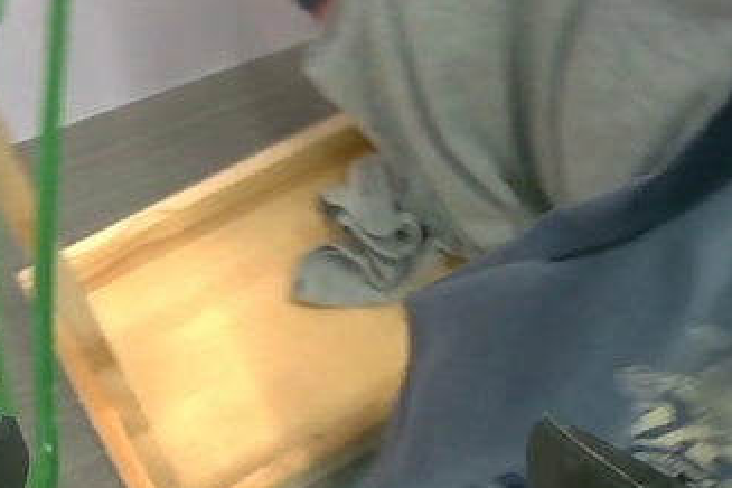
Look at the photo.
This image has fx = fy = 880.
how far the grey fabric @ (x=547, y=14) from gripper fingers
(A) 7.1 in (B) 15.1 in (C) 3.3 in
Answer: (B)
